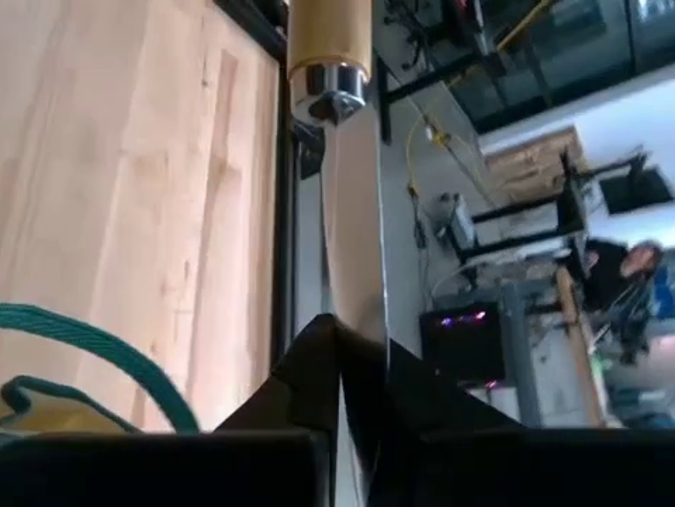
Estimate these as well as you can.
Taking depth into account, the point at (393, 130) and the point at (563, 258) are 1.53 metres apart.
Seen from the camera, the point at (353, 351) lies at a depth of 0.09 metres.
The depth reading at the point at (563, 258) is 3.40 metres.
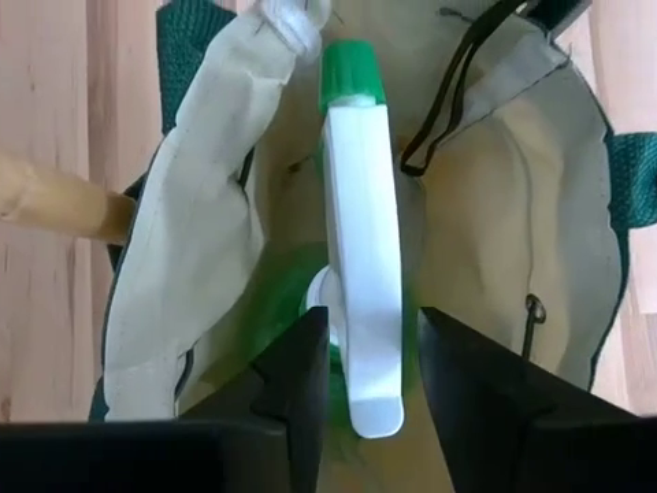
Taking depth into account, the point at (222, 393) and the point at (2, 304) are 0.25 metres apart.
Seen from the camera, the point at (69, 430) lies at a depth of 0.03 metres.
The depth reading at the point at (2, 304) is 0.25 metres.
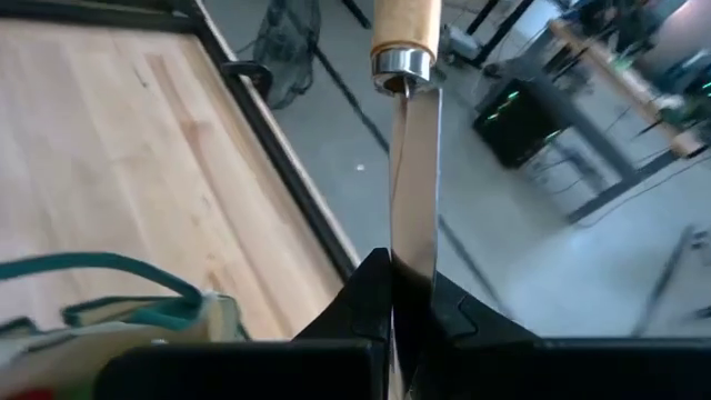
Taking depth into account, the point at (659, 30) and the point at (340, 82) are 2.99 metres apart.
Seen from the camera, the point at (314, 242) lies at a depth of 0.46 metres.
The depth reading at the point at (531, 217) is 2.50 metres.
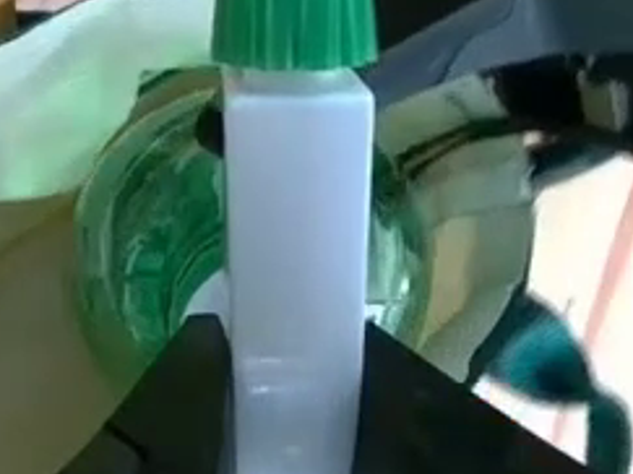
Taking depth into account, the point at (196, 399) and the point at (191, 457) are 0.01 metres apart.
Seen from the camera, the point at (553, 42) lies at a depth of 0.14 metres.
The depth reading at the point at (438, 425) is 0.08 metres.
